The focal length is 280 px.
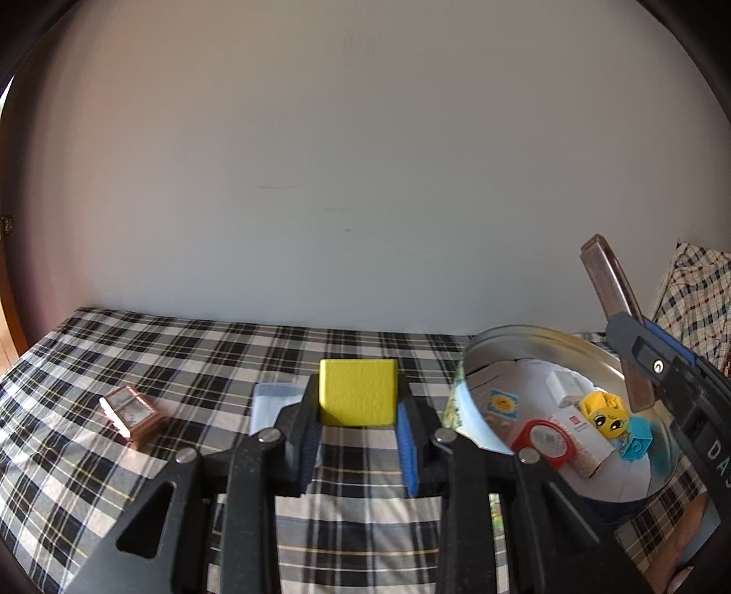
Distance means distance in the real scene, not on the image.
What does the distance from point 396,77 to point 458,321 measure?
35.1 centimetres

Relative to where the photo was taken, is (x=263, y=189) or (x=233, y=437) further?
(x=263, y=189)

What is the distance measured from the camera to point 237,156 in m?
0.29

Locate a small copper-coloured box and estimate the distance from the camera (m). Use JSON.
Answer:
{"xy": [133, 414], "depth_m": 0.172}

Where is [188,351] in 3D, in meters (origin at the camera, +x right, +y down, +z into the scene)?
(-0.207, 0.048, 0.296)

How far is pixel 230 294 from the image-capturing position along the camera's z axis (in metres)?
0.36

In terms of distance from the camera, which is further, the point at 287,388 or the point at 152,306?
the point at 152,306

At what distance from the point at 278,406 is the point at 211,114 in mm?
361

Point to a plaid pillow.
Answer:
(695,293)

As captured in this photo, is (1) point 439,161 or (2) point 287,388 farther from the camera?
(1) point 439,161

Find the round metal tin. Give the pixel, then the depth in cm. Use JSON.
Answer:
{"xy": [539, 336], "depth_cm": 28.9}

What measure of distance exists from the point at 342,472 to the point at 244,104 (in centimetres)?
41.0

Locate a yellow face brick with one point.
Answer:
(606,414)

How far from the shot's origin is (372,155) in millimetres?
298

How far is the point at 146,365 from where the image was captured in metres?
0.26

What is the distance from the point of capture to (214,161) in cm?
28.8

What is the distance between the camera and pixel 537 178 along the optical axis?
1.002 ft

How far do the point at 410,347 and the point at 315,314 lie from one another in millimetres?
136

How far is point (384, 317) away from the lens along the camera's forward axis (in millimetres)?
386

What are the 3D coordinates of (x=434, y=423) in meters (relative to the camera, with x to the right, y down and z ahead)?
(0.025, 0.037, 0.084)

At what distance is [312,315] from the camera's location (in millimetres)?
380

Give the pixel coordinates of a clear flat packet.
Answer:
(274,402)

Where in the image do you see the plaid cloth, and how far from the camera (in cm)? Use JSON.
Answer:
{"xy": [183, 352], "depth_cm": 29.2}
